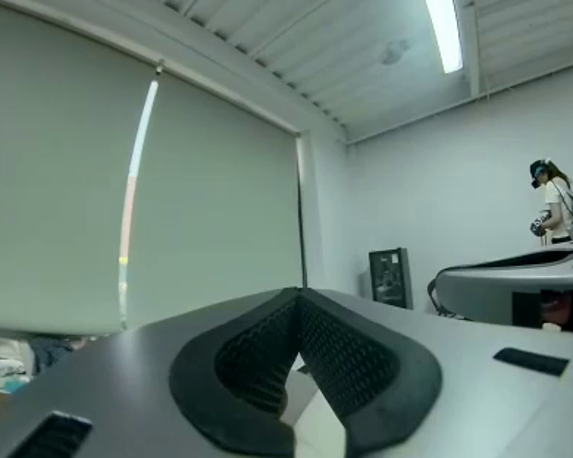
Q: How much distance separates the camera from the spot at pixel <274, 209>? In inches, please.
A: That's 86.9 inches.
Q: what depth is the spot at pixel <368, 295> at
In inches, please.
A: 115.6 inches from the camera.
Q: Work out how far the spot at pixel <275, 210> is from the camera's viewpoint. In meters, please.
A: It's roughly 2.218 meters from the lens.
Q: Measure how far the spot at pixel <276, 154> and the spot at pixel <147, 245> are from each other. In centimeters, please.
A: Somewhere around 159.0 centimeters.
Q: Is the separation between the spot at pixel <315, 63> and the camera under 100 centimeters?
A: no
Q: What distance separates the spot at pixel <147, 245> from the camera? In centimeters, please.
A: Approximately 130.8 centimeters.
